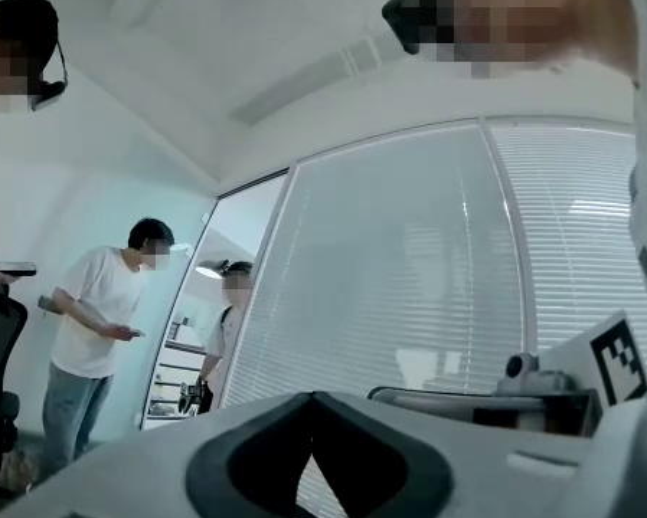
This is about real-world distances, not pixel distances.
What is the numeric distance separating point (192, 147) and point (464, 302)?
215.3 centimetres

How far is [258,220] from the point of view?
5.664ft

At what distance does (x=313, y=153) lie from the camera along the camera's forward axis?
1.321 m

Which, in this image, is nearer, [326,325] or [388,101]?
[326,325]

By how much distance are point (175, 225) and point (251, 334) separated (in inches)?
46.31

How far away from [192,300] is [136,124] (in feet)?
4.852

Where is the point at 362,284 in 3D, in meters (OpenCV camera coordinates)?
(0.144, 0.092, 0.795)

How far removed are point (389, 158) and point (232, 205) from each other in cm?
132.0

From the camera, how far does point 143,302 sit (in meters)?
1.258

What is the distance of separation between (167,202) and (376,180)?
1498 mm

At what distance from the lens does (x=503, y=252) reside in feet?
1.992

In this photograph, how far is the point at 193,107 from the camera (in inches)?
63.16

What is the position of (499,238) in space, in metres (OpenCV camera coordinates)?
(0.590, -0.087, 0.633)

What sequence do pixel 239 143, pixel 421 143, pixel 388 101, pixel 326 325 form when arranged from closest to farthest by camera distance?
pixel 326 325 < pixel 421 143 < pixel 388 101 < pixel 239 143

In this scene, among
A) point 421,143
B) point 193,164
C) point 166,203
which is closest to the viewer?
point 421,143

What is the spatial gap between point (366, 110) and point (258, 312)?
4.678ft

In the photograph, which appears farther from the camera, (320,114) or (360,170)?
(320,114)

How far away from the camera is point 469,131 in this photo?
89.9cm

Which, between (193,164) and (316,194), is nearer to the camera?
(316,194)

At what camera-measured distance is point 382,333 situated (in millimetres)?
675

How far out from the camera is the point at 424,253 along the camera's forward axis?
0.738m

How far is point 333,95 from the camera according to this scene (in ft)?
5.535

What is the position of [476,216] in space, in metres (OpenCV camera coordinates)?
(0.549, -0.167, 0.707)
